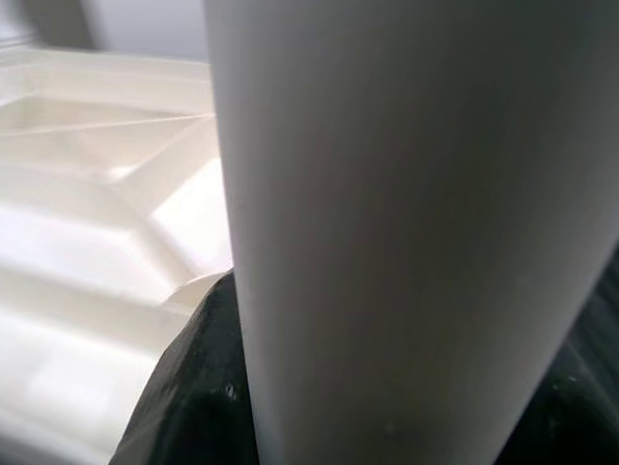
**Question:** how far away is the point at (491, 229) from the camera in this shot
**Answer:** 2.0 inches

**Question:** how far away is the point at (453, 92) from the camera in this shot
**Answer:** 1.7 inches

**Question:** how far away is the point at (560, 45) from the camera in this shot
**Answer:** 1.6 inches

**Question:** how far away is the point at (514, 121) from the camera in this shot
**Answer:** 1.7 inches

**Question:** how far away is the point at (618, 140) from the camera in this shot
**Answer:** 2.0 inches

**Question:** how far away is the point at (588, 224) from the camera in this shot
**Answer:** 2.2 inches

